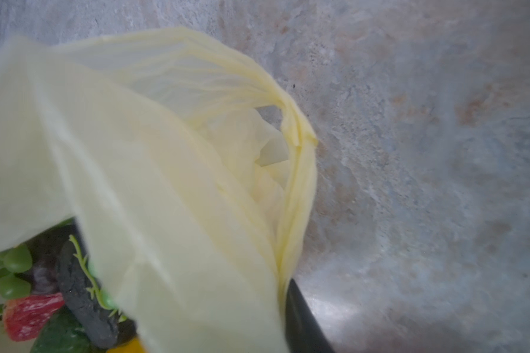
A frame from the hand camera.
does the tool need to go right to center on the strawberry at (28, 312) no
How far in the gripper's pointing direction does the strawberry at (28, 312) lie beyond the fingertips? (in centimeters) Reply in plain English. The approach-axis offset between the TCP and the strawberry at (28, 312) is 4.1cm.
